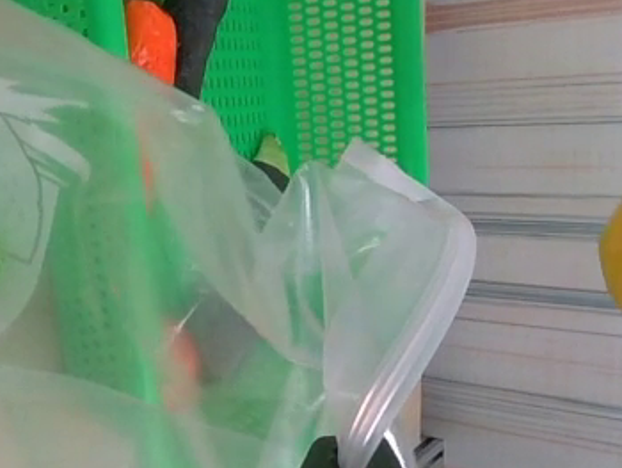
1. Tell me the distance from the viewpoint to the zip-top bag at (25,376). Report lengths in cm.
Approximately 35.0 centimetres
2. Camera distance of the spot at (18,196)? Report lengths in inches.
Approximately 12.9 inches
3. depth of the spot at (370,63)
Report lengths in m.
Approximately 0.457 metres
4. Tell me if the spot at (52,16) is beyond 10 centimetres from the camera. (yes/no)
Yes
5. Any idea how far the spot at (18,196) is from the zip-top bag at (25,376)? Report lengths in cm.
Approximately 9.1 centimetres
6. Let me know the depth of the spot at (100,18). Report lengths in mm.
Approximately 243 millimetres
